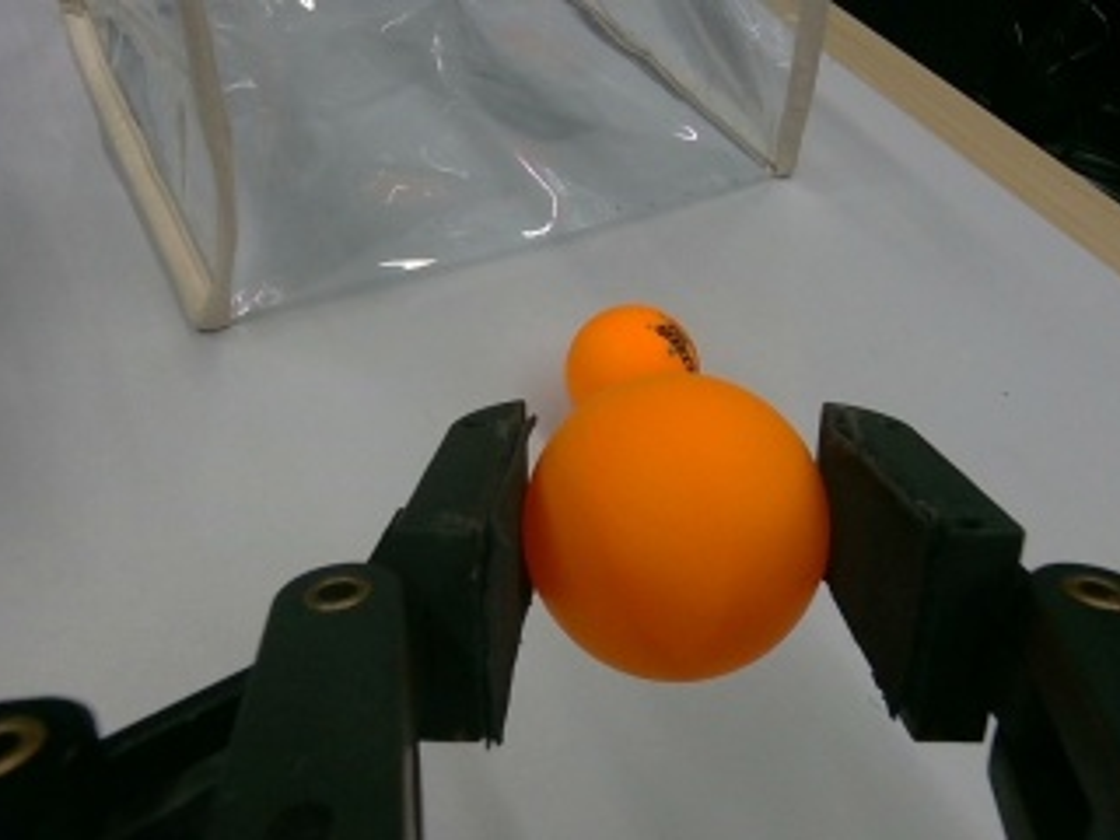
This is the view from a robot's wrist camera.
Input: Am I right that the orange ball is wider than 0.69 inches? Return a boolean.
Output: true
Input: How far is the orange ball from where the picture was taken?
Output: 3.1 inches
